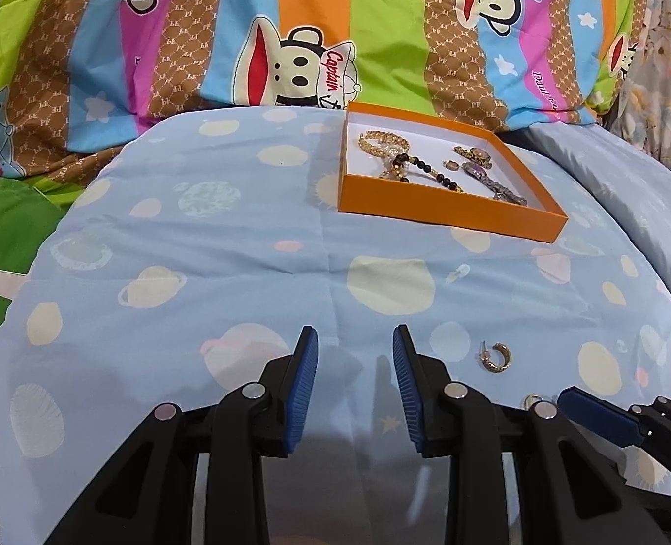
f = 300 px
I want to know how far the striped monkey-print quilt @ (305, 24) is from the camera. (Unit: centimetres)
Approximately 37.8 cm.
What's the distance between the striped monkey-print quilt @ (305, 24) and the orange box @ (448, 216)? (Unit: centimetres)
Approximately 42.5 cm.
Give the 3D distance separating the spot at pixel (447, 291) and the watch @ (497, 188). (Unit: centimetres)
Approximately 17.2 cm.
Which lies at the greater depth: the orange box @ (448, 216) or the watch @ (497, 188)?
The watch.
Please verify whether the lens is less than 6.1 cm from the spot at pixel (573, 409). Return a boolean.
False
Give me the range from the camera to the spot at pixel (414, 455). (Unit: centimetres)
Approximately 11.5 cm.
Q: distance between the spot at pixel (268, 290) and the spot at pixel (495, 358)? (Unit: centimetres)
Approximately 13.6 cm.
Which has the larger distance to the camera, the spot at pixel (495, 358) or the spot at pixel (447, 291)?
The spot at pixel (447, 291).
